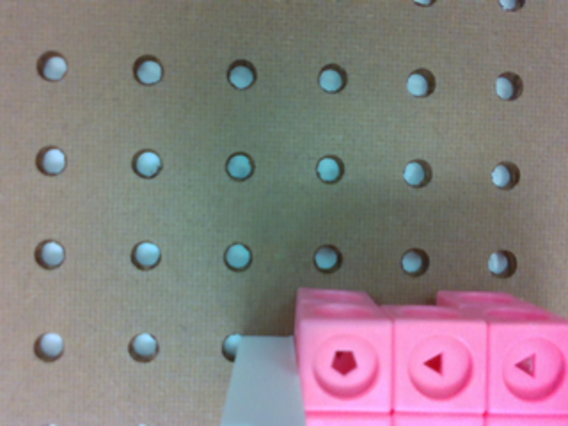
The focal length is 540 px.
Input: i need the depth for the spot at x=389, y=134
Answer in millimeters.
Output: About 154 mm
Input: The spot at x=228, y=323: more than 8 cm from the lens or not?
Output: Yes
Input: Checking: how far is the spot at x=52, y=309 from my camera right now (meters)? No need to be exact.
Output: About 0.15 m
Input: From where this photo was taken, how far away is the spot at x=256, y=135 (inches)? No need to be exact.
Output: About 6 in
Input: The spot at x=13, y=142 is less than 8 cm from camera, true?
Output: No
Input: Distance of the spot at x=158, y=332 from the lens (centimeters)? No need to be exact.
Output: About 15 cm
